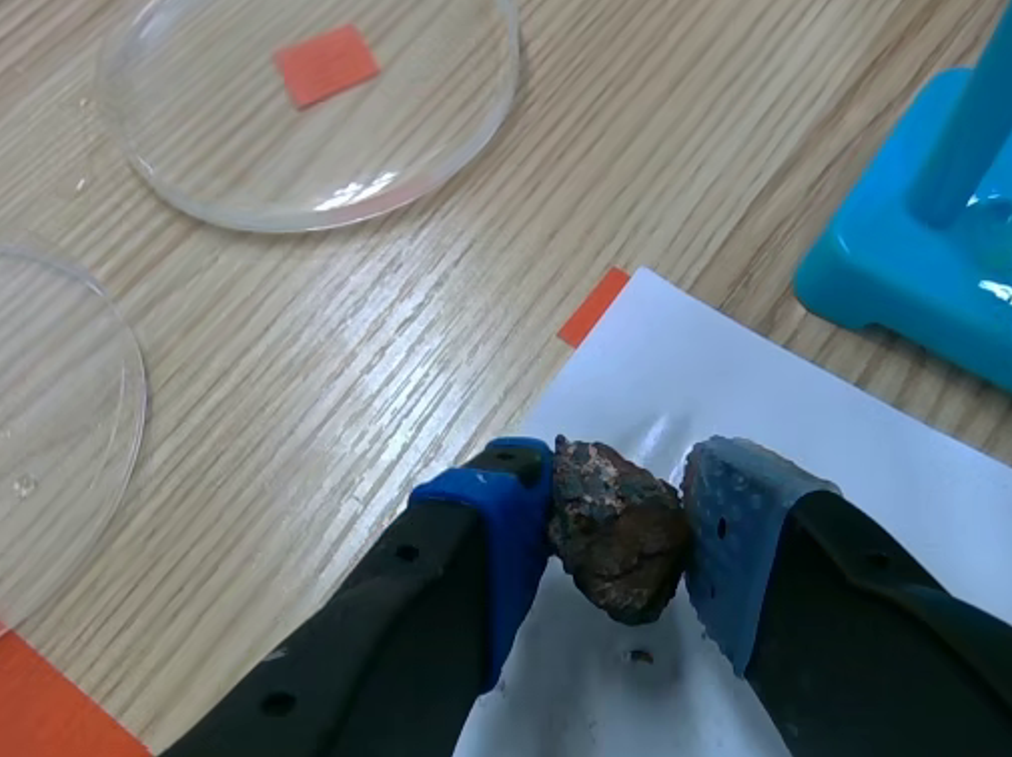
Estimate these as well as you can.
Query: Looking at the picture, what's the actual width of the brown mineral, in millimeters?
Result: 23mm.
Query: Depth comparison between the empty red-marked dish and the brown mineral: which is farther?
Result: The empty red-marked dish.
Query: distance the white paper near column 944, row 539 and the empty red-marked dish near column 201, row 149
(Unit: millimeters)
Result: 166mm.
